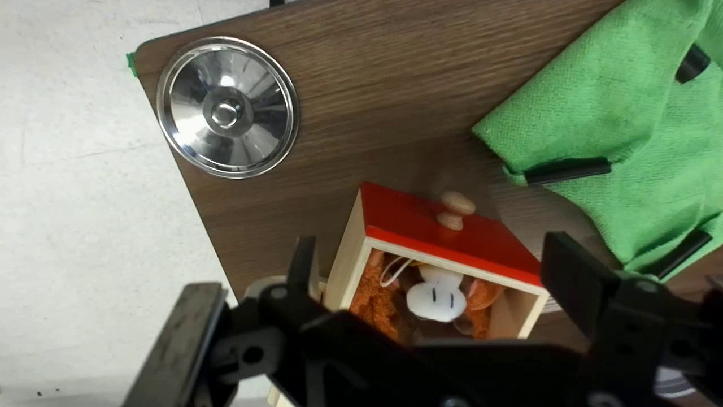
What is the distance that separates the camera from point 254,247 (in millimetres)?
338

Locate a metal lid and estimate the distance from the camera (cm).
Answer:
(227, 107), 29.2 cm

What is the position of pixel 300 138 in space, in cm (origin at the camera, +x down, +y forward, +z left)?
(-4.8, 30.2, 4.5)

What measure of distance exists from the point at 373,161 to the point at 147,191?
102.0 centimetres

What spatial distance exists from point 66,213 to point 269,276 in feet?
3.634

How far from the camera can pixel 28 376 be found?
1.432 m

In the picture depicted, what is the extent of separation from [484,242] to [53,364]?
168.4 centimetres

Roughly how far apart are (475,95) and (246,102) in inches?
6.26

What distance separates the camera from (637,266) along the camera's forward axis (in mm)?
316

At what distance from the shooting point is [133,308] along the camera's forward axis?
1305 millimetres

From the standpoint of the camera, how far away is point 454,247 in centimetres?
23.5

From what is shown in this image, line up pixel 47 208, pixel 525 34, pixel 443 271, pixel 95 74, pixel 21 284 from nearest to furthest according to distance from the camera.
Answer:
pixel 443 271 < pixel 525 34 < pixel 95 74 < pixel 47 208 < pixel 21 284

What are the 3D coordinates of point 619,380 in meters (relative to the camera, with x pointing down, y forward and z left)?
(0.031, 0.073, -0.046)

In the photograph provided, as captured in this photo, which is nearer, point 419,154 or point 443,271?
point 443,271

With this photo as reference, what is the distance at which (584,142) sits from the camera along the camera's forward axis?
275 mm

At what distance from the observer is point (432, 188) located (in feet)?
1.029

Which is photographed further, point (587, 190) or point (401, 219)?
point (587, 190)

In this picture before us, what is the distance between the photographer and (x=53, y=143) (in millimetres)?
1078

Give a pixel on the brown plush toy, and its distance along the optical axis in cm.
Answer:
[374, 302], 26.6 cm
